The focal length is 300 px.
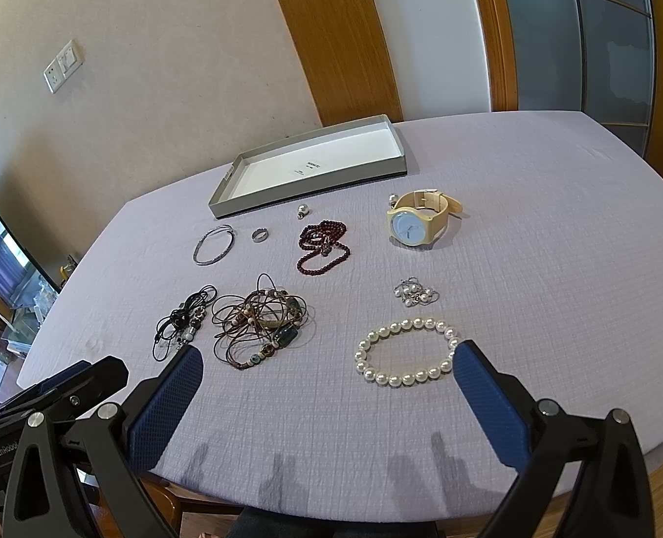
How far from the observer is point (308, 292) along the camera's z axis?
0.942 feet

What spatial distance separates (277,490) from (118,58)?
83.6 cm

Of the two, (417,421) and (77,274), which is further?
(77,274)

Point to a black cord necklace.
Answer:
(183,320)

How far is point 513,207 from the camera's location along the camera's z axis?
0.287m

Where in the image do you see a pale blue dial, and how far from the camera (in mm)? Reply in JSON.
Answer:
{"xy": [417, 223], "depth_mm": 267}

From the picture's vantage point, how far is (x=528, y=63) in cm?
42.4

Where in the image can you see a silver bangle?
(214, 245)

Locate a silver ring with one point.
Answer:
[259,235]

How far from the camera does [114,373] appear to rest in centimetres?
11.6

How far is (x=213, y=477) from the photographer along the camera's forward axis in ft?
0.576

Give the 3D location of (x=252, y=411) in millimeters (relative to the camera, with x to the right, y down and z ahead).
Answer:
(-62, 112, 212)

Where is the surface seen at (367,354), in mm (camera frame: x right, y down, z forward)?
(28, 66, 225)

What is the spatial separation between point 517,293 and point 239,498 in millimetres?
269

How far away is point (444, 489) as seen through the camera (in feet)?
0.450

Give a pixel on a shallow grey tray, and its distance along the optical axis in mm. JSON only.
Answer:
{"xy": [232, 201], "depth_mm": 418}

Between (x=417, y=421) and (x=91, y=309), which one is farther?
(x=91, y=309)

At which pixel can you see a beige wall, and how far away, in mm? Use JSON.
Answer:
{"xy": [134, 64], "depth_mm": 455}

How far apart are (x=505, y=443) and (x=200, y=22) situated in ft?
2.314

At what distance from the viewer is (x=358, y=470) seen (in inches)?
6.39

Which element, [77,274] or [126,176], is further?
[126,176]

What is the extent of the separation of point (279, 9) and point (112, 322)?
596mm

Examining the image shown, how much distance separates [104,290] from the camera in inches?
16.36
